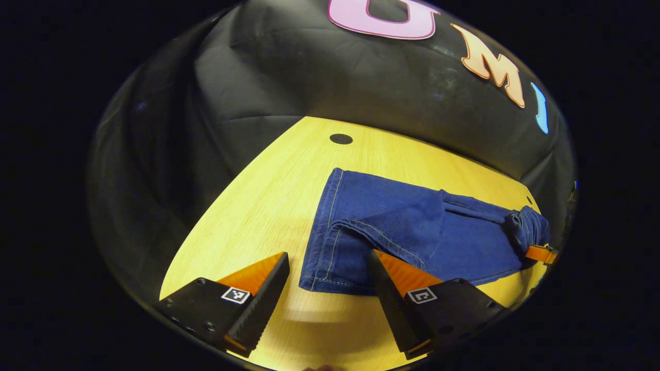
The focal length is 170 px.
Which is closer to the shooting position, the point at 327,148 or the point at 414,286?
the point at 414,286

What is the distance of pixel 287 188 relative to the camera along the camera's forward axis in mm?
217

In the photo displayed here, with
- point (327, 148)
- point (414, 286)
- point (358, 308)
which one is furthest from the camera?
point (327, 148)

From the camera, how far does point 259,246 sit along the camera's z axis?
0.488 ft

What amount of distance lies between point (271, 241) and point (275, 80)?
451 millimetres

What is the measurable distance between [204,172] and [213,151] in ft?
0.299

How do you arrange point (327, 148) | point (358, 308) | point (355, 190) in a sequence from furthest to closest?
point (327, 148) > point (355, 190) > point (358, 308)

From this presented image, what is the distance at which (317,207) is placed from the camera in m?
0.198

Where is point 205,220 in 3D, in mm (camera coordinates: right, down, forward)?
(-153, 45, 157)

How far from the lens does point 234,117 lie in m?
0.413

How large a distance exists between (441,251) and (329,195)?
0.165 metres

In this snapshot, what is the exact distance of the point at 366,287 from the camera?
122mm

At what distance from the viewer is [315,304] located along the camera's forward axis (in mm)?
110

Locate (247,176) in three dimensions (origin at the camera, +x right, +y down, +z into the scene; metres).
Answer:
(-0.125, -0.020, 0.227)

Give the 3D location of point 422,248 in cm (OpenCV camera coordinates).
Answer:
(10.2, 7.5, 15.2)

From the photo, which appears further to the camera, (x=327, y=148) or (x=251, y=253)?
(x=327, y=148)

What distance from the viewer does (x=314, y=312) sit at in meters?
0.104

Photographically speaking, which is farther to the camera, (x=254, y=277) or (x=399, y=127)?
(x=399, y=127)

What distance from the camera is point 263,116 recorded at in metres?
0.423

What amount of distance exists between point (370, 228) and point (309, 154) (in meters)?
0.184

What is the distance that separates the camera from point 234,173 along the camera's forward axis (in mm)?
563

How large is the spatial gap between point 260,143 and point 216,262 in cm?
46.0

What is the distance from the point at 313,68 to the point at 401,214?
422 mm
